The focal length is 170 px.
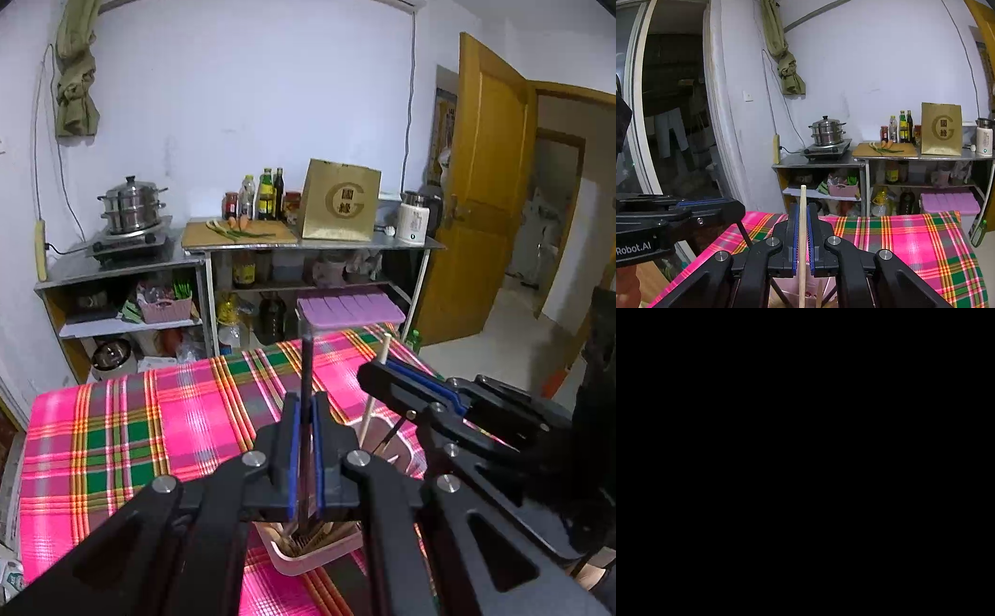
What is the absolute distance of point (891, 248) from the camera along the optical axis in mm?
323

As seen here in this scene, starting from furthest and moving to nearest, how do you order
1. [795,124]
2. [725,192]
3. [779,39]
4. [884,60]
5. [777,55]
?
[725,192] → [795,124] → [777,55] → [779,39] → [884,60]

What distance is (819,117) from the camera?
1.571 metres

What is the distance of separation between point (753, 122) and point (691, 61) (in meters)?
2.302

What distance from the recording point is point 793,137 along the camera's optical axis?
1.594m

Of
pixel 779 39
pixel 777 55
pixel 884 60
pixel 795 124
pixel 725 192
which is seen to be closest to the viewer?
pixel 884 60

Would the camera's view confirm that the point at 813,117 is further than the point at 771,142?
Yes

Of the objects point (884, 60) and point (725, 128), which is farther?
point (884, 60)

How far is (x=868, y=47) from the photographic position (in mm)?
1161

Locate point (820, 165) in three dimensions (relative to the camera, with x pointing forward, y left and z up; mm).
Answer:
(1130, -104, -79)

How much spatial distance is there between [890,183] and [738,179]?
47.62 inches

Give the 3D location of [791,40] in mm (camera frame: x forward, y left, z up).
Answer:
(1437, 131, 1200)

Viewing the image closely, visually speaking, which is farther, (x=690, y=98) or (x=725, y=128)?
(x=690, y=98)

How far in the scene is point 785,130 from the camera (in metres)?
1.495

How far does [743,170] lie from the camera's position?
1.128 m

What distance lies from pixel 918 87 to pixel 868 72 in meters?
0.457

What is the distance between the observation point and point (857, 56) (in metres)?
1.231

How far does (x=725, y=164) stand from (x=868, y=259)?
1268mm

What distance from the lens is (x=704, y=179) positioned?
98.24 inches

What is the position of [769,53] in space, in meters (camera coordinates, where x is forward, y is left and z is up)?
(1.325, 0.323, 0.948)

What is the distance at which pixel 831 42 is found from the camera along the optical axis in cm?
128.8

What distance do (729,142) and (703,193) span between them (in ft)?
6.536

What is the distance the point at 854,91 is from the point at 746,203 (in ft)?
4.245
